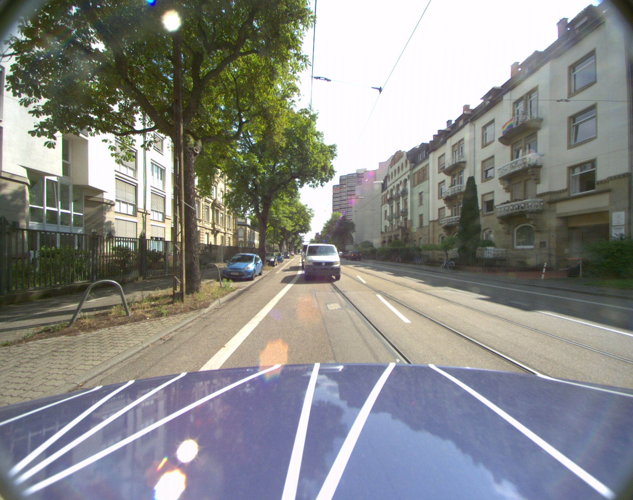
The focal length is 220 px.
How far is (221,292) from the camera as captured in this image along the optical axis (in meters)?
8.51

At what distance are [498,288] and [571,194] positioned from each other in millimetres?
12153

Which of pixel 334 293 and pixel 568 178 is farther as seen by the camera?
pixel 568 178

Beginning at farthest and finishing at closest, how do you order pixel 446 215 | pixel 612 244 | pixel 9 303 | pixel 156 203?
1. pixel 446 215
2. pixel 156 203
3. pixel 612 244
4. pixel 9 303

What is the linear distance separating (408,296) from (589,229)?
18.7 metres

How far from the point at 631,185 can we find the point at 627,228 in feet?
7.88

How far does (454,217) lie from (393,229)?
68.5ft

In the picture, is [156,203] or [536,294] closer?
[536,294]

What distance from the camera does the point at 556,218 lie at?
16.0 meters

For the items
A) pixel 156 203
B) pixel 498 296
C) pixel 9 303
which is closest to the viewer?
pixel 9 303

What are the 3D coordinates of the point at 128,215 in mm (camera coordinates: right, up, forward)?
(-14869, 2933, 17471)

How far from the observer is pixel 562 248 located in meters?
16.0

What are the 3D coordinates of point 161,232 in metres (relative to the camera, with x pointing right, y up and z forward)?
(-15.02, 1.96, 21.40)

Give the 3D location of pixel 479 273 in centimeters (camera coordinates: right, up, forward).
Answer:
(1166, -154, 1604)

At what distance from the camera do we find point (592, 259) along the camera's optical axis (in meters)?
11.8

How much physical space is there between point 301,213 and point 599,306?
29.9 metres

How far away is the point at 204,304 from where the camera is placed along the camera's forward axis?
6545mm

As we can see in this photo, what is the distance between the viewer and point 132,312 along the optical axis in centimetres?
510

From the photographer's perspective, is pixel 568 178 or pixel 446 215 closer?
pixel 568 178

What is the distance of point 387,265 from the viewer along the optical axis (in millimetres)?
25754

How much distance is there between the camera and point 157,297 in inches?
274

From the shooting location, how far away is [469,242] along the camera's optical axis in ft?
56.9

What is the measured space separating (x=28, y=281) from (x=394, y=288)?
40.0ft
